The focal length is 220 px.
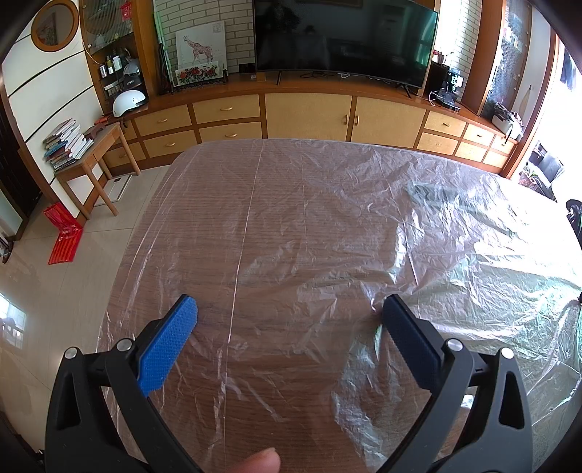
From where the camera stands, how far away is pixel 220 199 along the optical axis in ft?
0.53

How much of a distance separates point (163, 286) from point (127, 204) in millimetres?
1624

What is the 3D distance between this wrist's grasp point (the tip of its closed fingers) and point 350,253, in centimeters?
4.6

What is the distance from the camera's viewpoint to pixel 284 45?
3.412ft

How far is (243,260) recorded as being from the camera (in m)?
0.13

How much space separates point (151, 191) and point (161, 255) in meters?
1.55

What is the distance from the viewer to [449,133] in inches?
53.22

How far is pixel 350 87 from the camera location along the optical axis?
1.19 meters

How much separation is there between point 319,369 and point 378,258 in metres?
0.08

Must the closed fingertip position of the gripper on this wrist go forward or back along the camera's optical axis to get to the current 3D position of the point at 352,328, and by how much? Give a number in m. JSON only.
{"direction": "back", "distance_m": 0.022}

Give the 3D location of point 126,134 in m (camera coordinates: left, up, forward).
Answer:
(1.225, 0.779, 1.221)

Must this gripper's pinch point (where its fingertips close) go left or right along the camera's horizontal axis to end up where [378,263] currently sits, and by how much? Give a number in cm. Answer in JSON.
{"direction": "right", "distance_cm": 5.6}

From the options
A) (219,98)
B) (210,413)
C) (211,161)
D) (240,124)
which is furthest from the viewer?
(240,124)

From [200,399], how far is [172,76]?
1845 mm

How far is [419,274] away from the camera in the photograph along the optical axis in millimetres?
126

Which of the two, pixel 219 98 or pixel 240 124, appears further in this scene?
pixel 240 124

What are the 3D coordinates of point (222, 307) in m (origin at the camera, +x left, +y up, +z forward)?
(0.037, -0.038, 0.115)

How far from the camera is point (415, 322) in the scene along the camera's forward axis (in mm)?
81

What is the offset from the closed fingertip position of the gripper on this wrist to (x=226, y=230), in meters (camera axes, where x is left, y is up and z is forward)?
(0.042, 0.040, 0.015)

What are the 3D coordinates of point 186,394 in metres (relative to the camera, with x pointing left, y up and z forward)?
(0.053, -0.080, 0.086)

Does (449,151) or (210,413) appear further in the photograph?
(449,151)

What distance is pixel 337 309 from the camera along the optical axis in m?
0.12

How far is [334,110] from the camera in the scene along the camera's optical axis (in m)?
1.28

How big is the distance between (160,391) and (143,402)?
0.204 ft

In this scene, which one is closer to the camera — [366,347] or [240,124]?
[366,347]

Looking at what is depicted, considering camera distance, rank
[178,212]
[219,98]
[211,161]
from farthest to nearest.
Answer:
[219,98], [211,161], [178,212]

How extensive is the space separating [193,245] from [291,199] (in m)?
0.08
